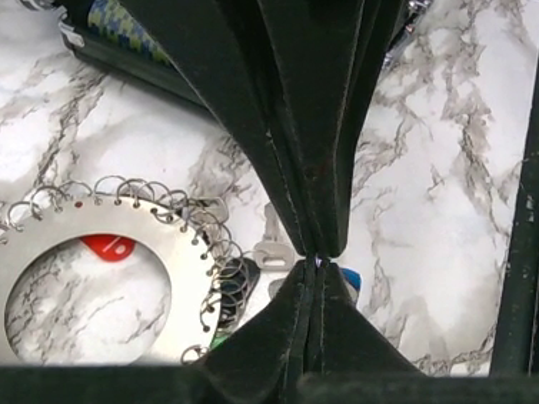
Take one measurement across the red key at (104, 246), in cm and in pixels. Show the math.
Physical size ≈ 3.0 cm
Edge pixels: (81, 240), (130, 253)
Apparent size = √((130 - 81)² + (253 - 240)²) = 51 px
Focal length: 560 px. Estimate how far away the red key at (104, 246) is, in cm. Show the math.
Distance = focal length · physical size / apparent size = 560 · 3.0 / 51 = 32.9 cm
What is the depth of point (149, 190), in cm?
36.3
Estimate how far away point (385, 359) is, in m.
0.08
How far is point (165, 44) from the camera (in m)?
0.09
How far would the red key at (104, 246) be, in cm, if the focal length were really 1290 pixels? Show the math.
Distance = focal length · physical size / apparent size = 1290 · 3.0 / 51 = 75.9 cm
